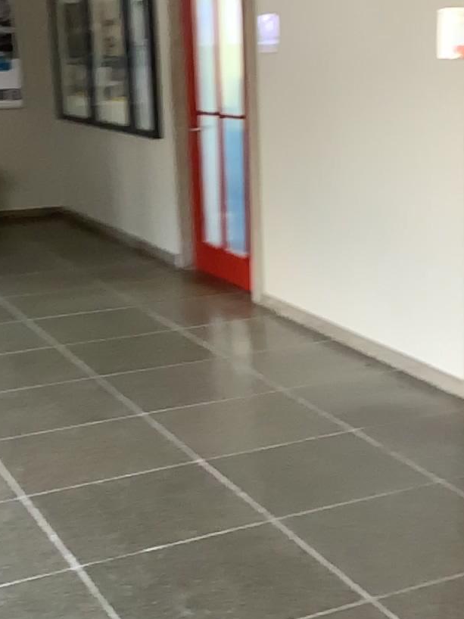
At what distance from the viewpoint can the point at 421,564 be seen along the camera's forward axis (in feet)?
12.1

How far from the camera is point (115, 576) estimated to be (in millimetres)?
3735

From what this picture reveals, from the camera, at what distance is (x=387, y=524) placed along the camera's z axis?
4.02m

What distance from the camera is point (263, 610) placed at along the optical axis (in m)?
3.47
